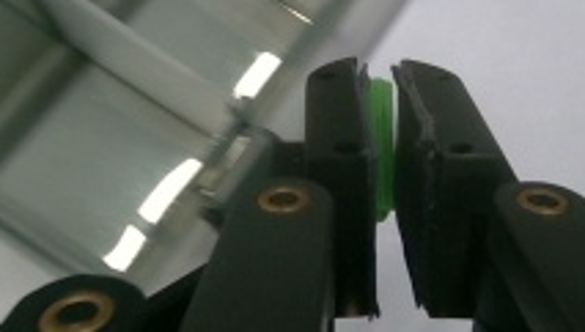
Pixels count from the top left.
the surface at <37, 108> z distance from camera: 0.172m
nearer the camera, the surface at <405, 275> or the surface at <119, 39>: The surface at <119, 39>
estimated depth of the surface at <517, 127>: 0.179m
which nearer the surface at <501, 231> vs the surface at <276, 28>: The surface at <501, 231>
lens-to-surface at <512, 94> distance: 0.182m
